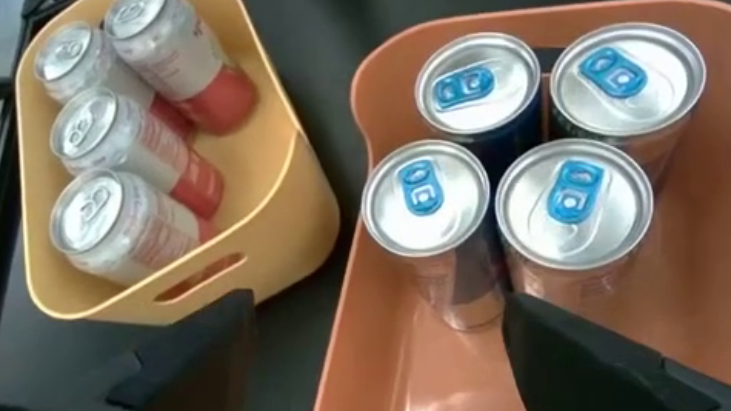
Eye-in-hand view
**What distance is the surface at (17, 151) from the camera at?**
540 mm, roughly.

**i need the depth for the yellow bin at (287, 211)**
Approximately 269 mm.

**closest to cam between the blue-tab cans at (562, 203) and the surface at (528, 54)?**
That would be the blue-tab cans at (562, 203).

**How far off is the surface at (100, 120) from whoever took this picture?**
Looks like 314 mm.

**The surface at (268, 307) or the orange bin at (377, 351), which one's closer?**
Looks like the orange bin at (377, 351).

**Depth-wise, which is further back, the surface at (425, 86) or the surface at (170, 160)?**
It would be the surface at (170, 160).

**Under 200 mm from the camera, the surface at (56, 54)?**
no

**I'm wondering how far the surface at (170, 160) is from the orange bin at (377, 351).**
It comes to 194 mm.

